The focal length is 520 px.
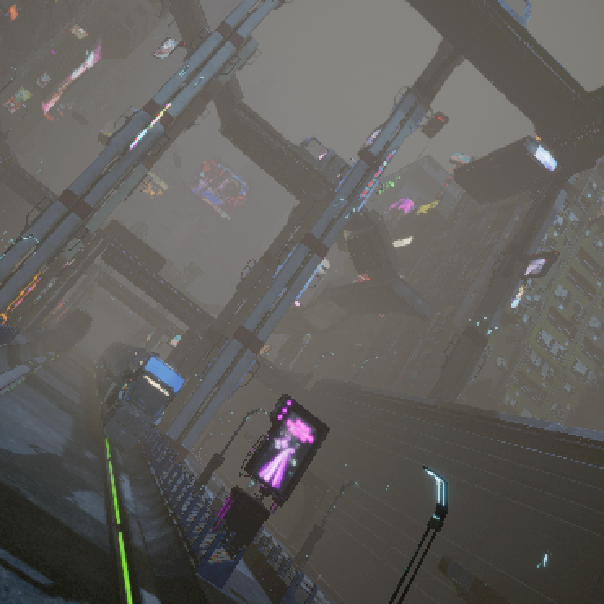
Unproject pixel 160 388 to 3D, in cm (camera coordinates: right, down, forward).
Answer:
(-823, 481, 2992)

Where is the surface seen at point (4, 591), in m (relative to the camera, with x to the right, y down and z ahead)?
(-5.64, 5.40, 9.94)

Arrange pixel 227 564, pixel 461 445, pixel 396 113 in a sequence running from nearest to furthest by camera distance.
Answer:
pixel 227 564
pixel 461 445
pixel 396 113

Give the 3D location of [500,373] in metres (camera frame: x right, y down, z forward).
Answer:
(21.58, 7.48, 60.63)

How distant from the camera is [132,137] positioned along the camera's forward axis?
3566 cm

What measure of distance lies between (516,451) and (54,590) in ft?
80.7

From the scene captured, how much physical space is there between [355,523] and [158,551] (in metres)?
21.4

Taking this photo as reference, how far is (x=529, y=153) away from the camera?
166 feet

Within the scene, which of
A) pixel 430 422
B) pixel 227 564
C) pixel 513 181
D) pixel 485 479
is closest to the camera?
pixel 227 564

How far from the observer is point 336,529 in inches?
1475

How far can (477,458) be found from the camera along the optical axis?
3140 cm

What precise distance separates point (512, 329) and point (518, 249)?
16766mm

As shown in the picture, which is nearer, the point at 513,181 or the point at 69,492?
the point at 69,492

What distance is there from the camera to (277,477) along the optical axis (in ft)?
67.4

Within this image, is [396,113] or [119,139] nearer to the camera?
[119,139]

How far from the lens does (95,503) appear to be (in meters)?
19.1

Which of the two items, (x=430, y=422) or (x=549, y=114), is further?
(x=549, y=114)

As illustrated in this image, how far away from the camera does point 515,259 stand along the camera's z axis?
47.1m

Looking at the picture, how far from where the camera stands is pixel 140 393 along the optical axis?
30899 millimetres

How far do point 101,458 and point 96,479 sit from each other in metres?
4.92

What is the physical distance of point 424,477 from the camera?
112 feet

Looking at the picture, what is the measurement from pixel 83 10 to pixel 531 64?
206ft

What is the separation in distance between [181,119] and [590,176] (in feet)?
168
